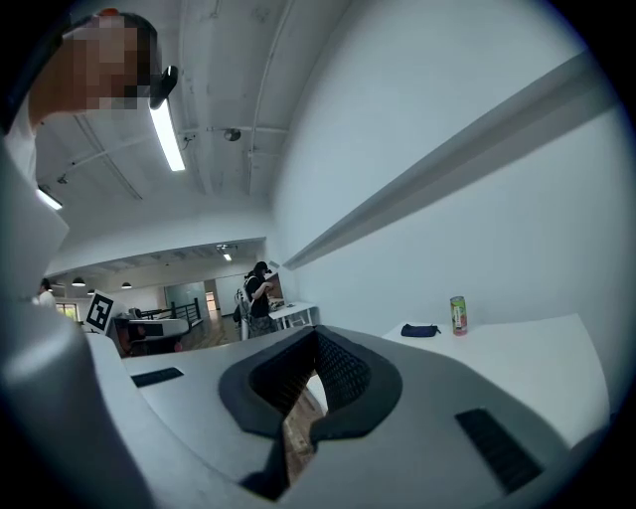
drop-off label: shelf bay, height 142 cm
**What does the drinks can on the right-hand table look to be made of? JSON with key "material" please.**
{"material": "metal"}

**What distance separates the spot at (x=243, y=267) from the camera (meters)? Return JSON.**
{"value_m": 4.23}

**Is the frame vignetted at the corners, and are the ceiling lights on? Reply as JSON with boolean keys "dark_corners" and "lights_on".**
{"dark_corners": true, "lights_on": true}

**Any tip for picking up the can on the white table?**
Grip it gently around the sides and keep it upright, since it could dent or spill if it's open.

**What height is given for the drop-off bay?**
142 cm

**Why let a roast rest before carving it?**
Resting lets the juices settle back into the meat, so less runs out when you slice it.

